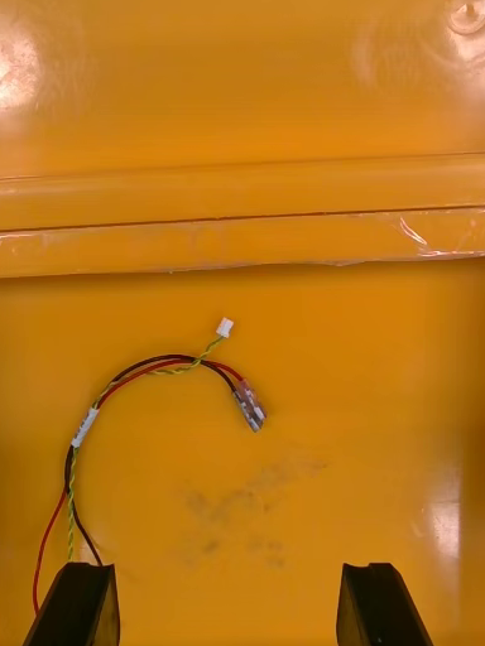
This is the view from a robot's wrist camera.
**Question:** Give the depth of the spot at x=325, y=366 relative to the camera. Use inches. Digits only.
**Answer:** 10

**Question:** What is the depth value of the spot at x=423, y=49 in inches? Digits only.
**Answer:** 8

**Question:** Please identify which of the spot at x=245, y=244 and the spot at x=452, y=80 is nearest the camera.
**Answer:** spot at x=245, y=244

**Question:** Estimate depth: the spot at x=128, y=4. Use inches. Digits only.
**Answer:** 8

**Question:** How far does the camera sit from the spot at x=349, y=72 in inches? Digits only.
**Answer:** 8

